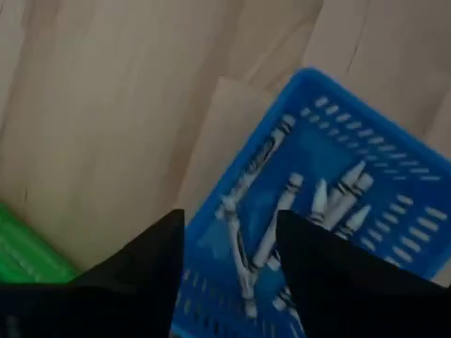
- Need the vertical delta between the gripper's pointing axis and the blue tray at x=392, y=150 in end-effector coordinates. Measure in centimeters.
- Up 1.2 centimetres.
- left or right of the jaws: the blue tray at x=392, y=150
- Right.
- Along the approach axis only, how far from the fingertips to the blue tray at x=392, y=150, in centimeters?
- 5.5 centimetres.
